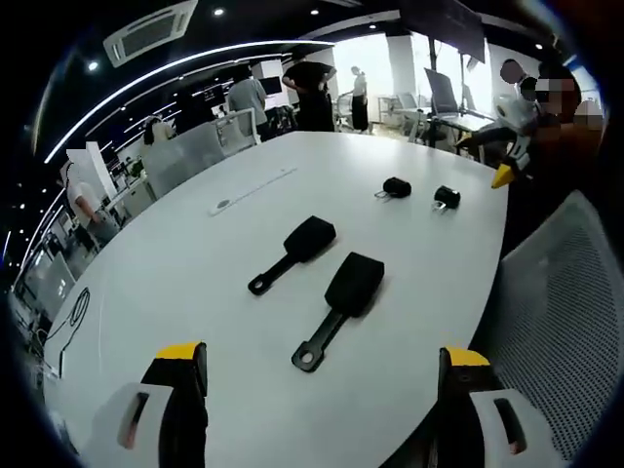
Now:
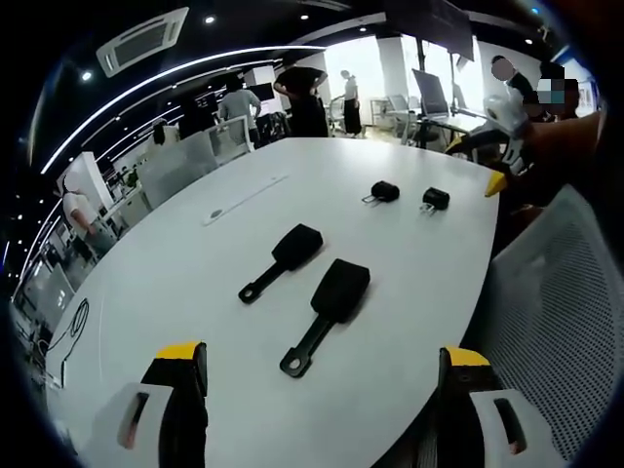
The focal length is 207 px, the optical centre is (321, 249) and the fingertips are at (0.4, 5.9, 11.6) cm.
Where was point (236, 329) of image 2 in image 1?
[244, 321]
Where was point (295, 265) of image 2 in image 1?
[308, 257]
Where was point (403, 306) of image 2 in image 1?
[416, 302]
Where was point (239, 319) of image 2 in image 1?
[248, 311]
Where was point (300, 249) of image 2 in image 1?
[313, 241]
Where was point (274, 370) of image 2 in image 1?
[285, 364]
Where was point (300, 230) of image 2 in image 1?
[313, 222]
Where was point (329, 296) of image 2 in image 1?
[343, 290]
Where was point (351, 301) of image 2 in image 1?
[366, 296]
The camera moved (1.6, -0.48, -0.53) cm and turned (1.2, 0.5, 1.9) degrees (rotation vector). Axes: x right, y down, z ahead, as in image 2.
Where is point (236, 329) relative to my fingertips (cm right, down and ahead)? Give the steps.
Match in image 1: (244, 321)
Lens distortion: too large to triangulate
Estimated depth ≈ 25.3 cm
Right of the camera ≈ -11.8 cm
Down from the camera ≈ 11.0 cm
From the fingertips = (right, down, depth) - fingertips = (-11.8, 11.0, 25.3) - (0.4, 5.9, 11.6) = (-12.2, 5.1, 13.7) cm
Between the fingers? no
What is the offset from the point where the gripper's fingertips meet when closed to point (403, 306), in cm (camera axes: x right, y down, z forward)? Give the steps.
Match in image 1: (416, 302)
Lens distortion: too large to triangulate
Estimated depth ≈ 23.6 cm
Right of the camera ≈ 10.1 cm
Down from the camera ≈ 7.1 cm
From the fingertips = (right, down, depth) - fingertips = (10.1, 7.1, 23.6) - (0.4, 5.9, 11.6) = (9.7, 1.2, 12.0) cm
Between the fingers? no
